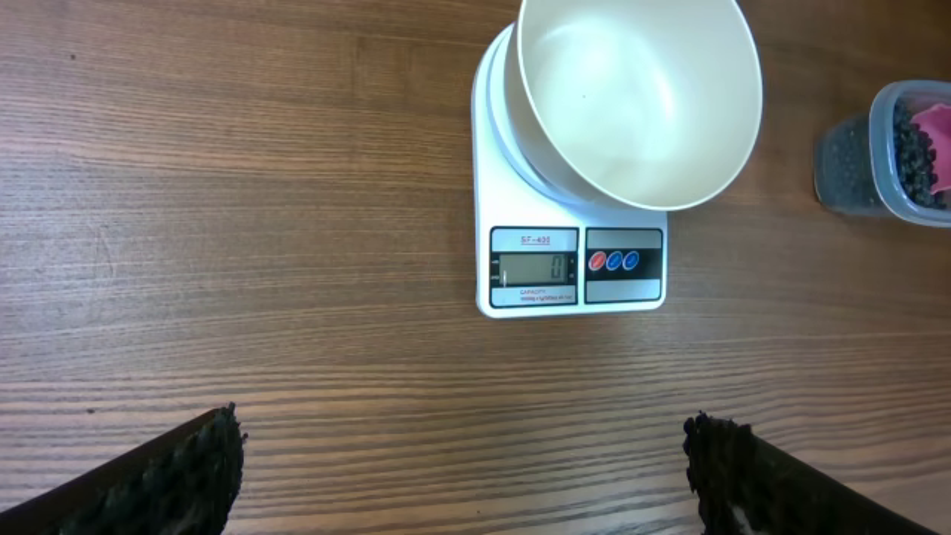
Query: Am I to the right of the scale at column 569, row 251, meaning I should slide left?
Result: nope
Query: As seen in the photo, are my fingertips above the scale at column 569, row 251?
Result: nope
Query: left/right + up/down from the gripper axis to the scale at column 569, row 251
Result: right by 66 mm; down by 67 mm
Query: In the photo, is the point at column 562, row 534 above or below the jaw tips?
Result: below
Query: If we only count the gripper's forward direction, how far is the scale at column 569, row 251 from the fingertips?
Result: 242 mm
